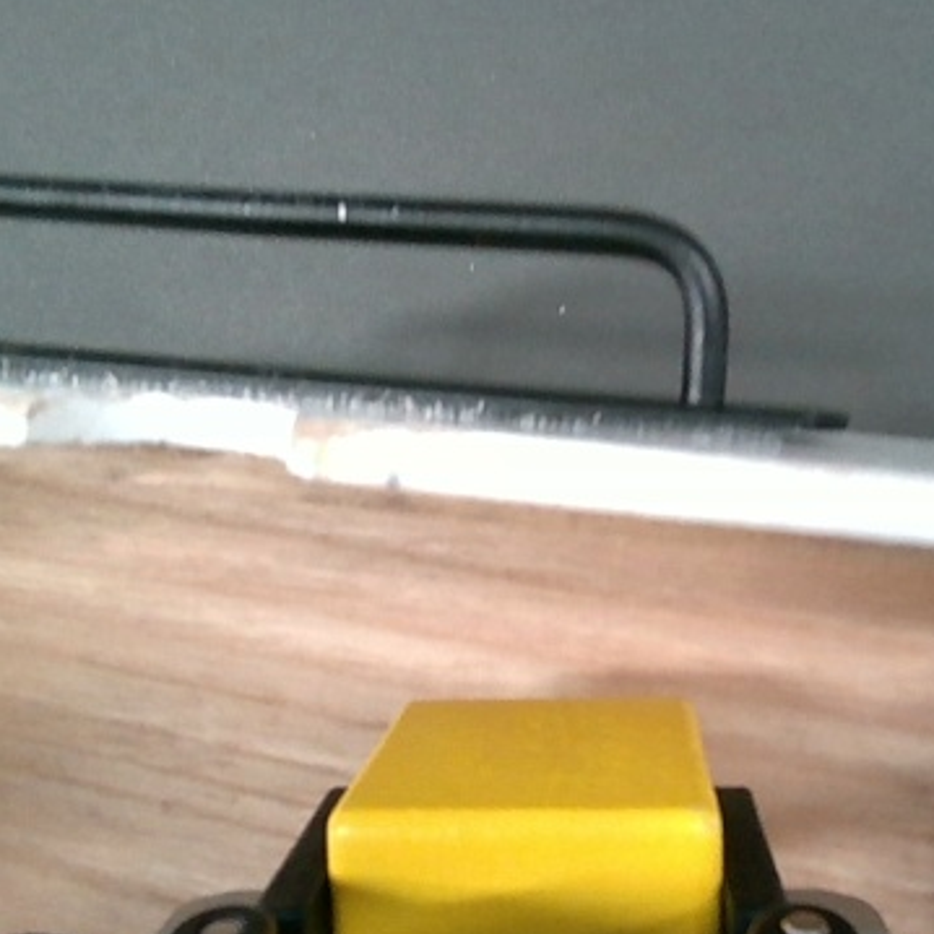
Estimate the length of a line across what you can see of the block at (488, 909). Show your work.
Actual size ≈ 4.7 cm
Edges: (336, 909), (716, 909)
Size in pixels = 716 − 336 = 380 px
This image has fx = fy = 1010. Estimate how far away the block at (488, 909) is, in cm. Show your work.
Distance = focal length × actual size ÷ size in pixels = 1010 × 4.7 ÷ 380 = 12.5 cm
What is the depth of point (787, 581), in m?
0.21
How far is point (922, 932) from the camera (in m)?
0.21
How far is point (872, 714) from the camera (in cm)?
21.0
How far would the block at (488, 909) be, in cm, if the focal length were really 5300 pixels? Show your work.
Distance = focal length × actual size ÷ size in pixels = 5300 × 4.7 ÷ 380 = 65.6 cm
